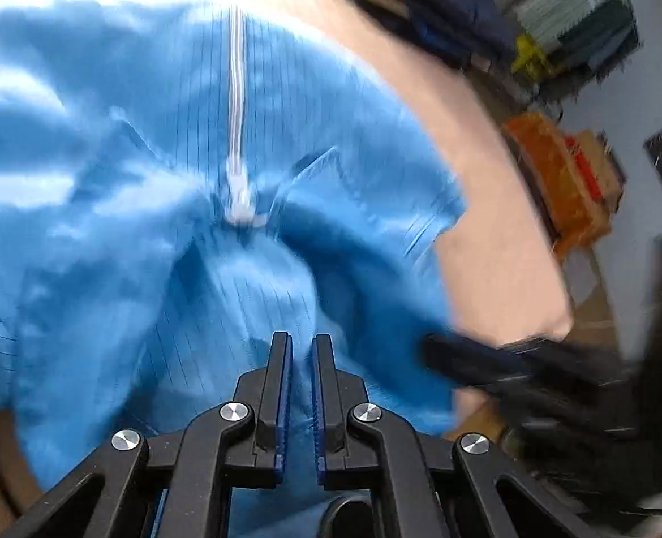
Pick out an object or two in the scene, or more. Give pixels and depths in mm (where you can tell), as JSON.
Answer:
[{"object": "white zipper", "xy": [238, 124], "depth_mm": 170}, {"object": "blue striped garment", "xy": [119, 193]}]

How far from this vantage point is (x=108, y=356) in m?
0.101

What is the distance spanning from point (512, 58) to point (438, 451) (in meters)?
0.628

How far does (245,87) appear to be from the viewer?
0.173 meters

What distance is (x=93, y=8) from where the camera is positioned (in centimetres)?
12.1

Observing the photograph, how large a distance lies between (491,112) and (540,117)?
0.407 metres

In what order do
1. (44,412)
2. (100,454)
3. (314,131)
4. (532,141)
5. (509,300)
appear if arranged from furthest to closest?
(532,141), (509,300), (314,131), (44,412), (100,454)

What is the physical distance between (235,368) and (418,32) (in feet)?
1.735

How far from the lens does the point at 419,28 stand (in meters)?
0.417

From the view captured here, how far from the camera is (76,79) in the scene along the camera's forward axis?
0.124 m

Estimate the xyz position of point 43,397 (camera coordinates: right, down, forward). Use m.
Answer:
(-0.103, 0.049, 0.088)

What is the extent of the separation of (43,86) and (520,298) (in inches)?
18.21

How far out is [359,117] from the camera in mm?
205

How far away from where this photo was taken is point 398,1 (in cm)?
36.8

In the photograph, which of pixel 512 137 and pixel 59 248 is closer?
pixel 59 248

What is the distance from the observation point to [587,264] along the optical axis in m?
2.279

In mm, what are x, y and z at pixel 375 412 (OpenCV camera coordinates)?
(11, 35, 80)

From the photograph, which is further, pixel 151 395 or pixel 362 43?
pixel 362 43
